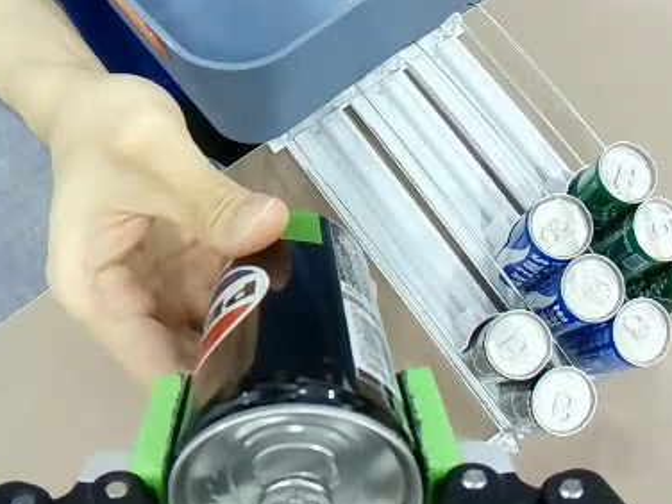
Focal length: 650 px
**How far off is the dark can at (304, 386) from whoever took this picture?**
Roughly 114mm.

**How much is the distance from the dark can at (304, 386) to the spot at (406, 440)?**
Best guess: 21mm.

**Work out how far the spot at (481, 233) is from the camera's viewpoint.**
Roughly 607mm from the viewpoint.

